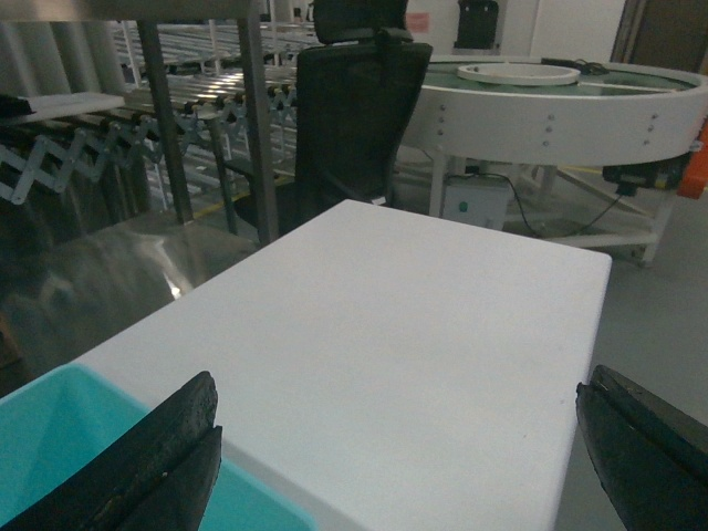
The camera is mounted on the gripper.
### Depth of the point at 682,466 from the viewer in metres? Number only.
0.074

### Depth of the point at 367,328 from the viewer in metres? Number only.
0.545

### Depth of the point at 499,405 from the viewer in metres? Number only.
0.436

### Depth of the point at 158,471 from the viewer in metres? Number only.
0.076

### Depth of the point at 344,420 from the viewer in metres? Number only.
0.416

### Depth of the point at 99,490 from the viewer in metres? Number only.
0.066

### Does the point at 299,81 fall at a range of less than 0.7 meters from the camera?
Nope.

